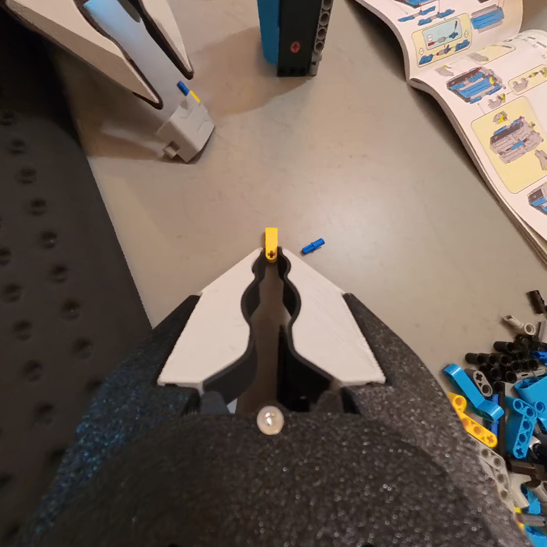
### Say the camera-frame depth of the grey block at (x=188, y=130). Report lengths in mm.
about 150 millimeters

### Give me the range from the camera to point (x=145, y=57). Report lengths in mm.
about 181 millimeters

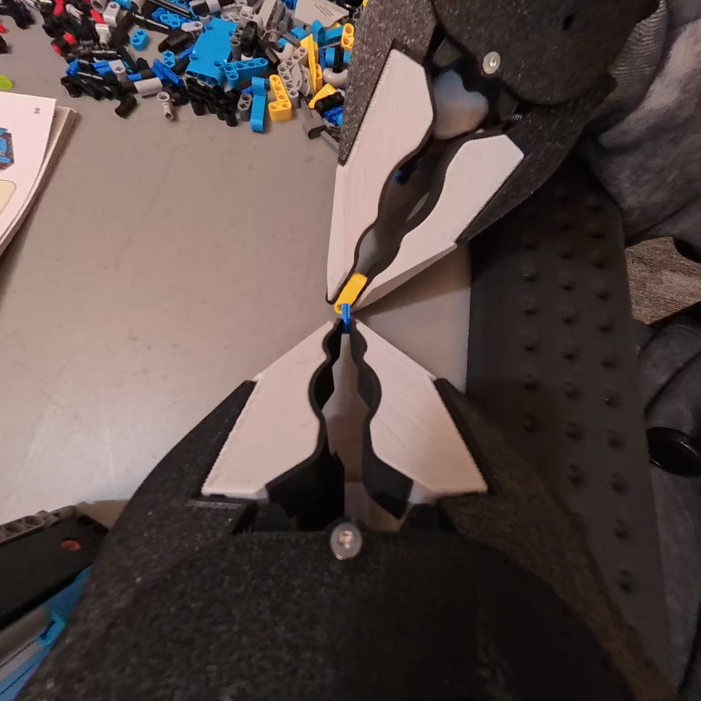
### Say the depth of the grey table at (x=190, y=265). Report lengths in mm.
about 172 millimeters

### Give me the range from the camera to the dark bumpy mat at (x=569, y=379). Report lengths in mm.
about 160 millimeters

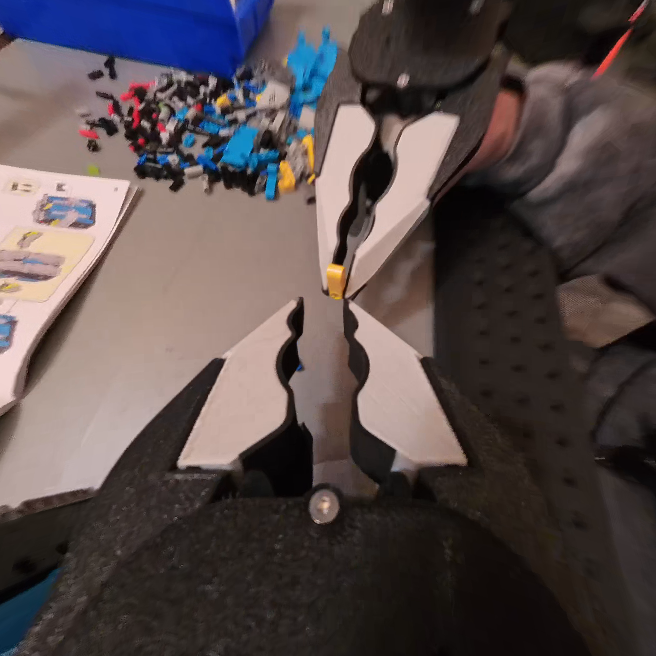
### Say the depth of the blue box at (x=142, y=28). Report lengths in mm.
about 293 millimeters

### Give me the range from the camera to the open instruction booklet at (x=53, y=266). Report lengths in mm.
about 199 millimeters

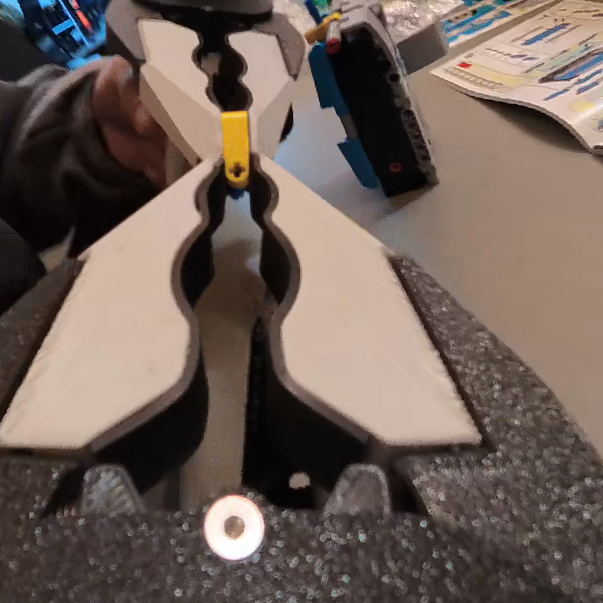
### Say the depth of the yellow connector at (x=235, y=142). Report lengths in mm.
about 128 millimeters

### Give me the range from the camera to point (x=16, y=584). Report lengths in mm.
about 50 millimeters

